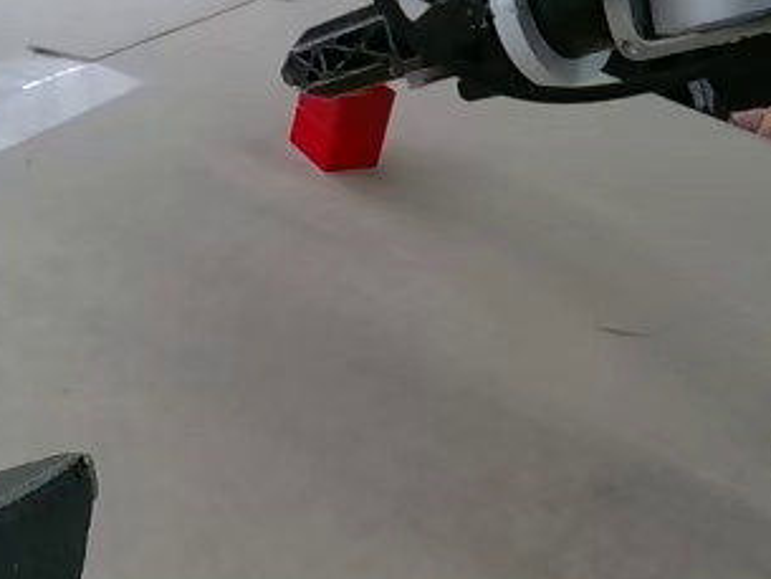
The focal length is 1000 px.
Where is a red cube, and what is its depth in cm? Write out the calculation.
Pixel: (337, 132)
Edges: (291, 128), (385, 128)
Apparent size = 385 - 291 = 94 px
Physical size ~ 4.1 cm
Depth = focal length * physical size / apparent size = 1000 * 4.1 / 94 = 43.6 cm
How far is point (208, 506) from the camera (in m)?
0.271
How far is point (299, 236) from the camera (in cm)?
39.5
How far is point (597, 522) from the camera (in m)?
0.302
